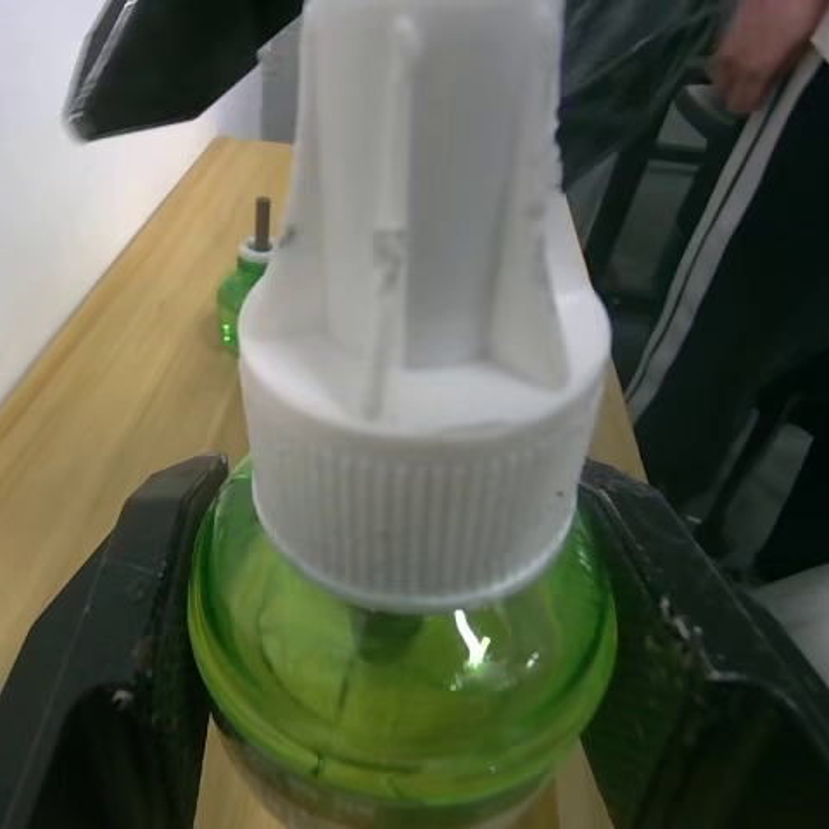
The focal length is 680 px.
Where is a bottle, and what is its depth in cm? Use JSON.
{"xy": [405, 622], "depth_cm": 5.9}
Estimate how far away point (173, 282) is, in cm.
38.9
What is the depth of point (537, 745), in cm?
6.2
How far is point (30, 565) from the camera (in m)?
0.243
